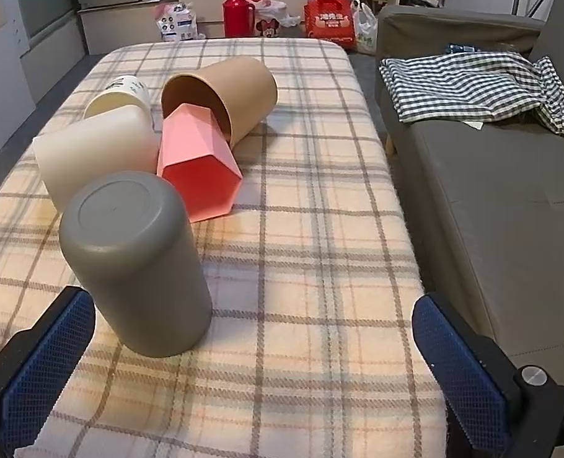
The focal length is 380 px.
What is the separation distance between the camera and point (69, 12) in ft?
5.164

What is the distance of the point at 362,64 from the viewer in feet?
5.464

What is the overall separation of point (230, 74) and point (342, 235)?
17.2 centimetres

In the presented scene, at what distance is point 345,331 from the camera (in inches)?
9.52

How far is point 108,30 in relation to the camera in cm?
171.6

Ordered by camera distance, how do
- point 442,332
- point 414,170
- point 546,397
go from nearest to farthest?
point 546,397 → point 442,332 → point 414,170

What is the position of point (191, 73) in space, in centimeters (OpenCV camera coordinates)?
(-7.6, -13.2, 29.9)

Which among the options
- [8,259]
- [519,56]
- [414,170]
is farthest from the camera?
[519,56]

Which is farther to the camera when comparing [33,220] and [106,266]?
[33,220]

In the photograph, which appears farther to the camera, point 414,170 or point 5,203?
point 414,170

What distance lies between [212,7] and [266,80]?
1750 mm

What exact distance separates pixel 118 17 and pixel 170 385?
80.63 inches

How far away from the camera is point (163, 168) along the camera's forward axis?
0.857ft

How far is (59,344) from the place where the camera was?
3.22 inches

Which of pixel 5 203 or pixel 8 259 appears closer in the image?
pixel 8 259

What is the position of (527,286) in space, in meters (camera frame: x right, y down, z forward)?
(0.376, 0.099, 0.493)

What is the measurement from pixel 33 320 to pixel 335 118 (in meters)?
0.356

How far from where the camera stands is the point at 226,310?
0.823 ft

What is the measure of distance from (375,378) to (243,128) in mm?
236

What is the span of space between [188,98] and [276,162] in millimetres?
103

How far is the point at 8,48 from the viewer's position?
114.2cm

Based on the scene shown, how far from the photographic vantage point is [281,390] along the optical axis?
214 mm

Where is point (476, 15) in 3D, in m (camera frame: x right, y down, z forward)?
(0.613, -0.628, 0.923)
